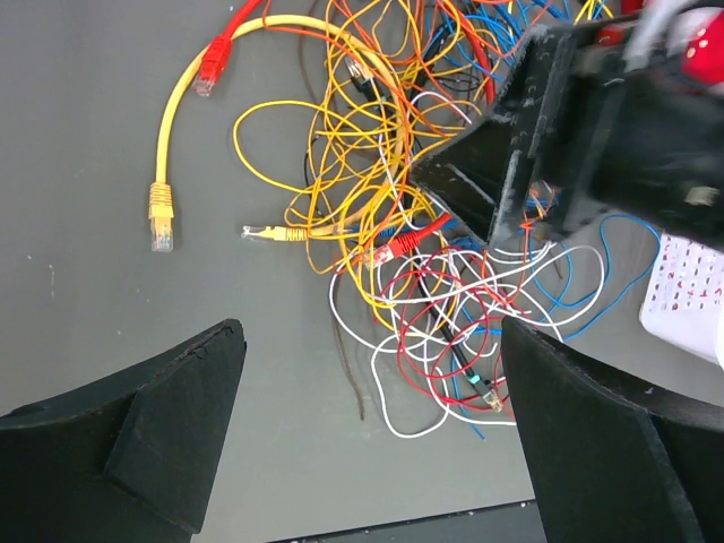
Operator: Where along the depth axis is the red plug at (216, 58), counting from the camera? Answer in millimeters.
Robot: Looks like 284 millimeters.
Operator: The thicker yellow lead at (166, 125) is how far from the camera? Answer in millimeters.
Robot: That's 286 millimeters.
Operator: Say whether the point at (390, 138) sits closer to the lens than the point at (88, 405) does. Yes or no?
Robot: No
